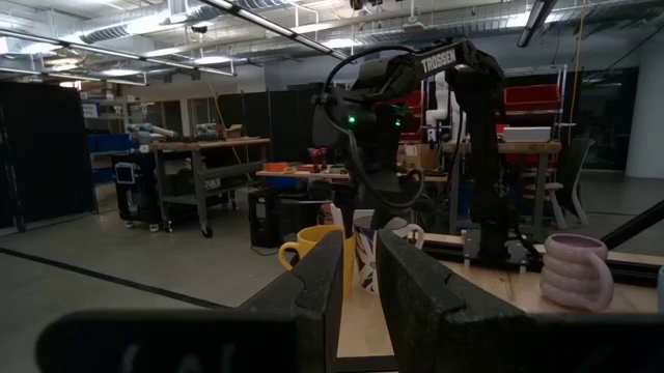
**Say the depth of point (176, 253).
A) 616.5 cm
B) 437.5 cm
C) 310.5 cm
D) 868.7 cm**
C) 310.5 cm

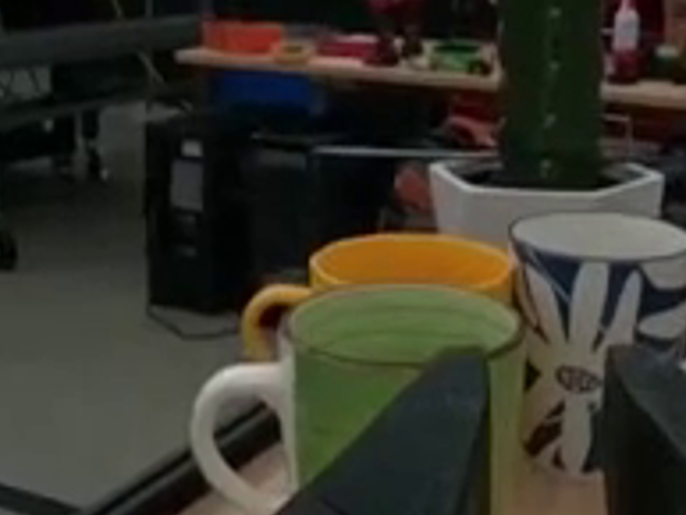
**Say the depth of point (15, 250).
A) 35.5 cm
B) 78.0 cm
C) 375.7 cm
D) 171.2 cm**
C) 375.7 cm

